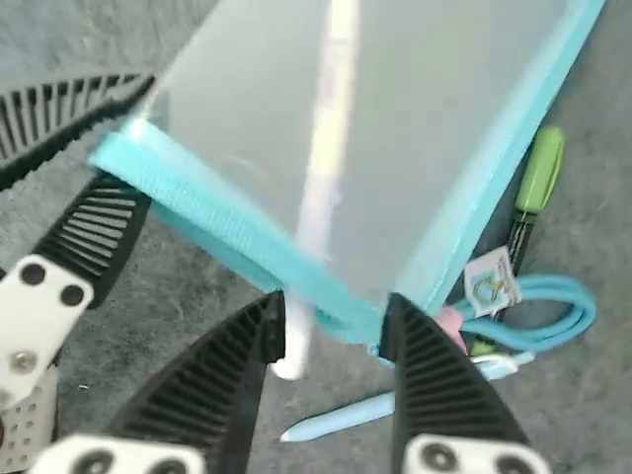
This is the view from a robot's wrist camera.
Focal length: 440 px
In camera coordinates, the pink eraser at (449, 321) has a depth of 0.230 meters.
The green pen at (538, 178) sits 0.225 meters from the camera.
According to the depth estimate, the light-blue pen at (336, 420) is 0.251 meters from the camera.
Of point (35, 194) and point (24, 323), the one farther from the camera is point (35, 194).
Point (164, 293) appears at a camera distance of 0.242 meters.
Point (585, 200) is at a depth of 0.233 meters.
